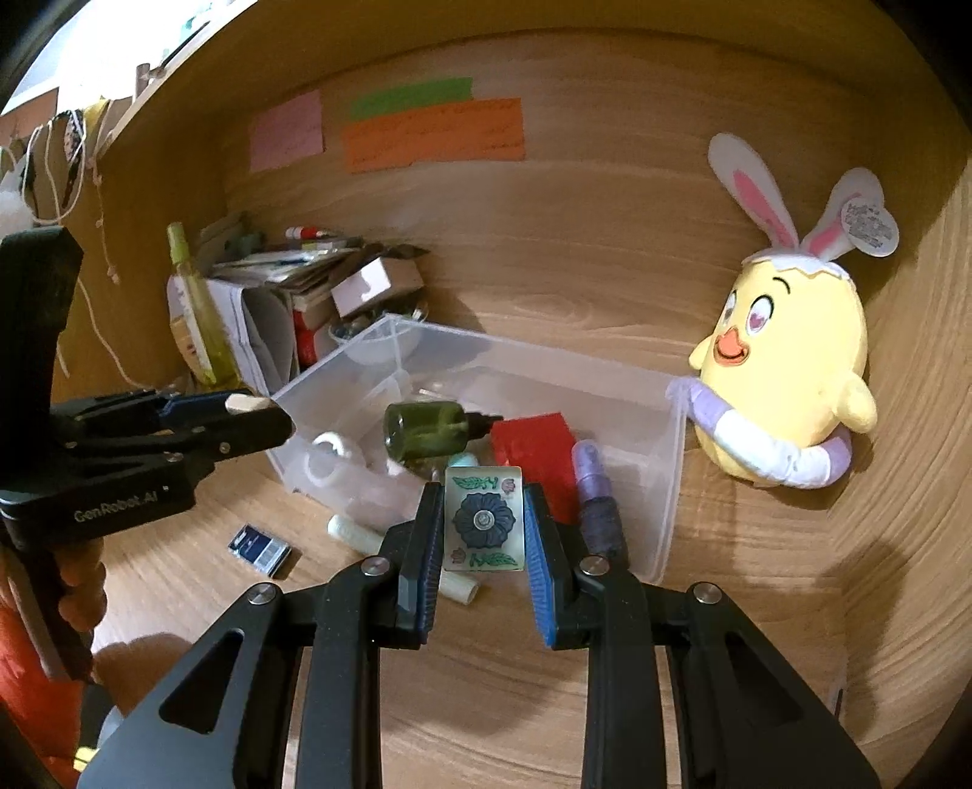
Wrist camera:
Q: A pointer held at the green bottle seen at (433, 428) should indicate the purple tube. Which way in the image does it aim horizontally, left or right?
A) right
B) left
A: A) right
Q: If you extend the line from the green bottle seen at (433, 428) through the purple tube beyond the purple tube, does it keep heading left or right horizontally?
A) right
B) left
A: A) right
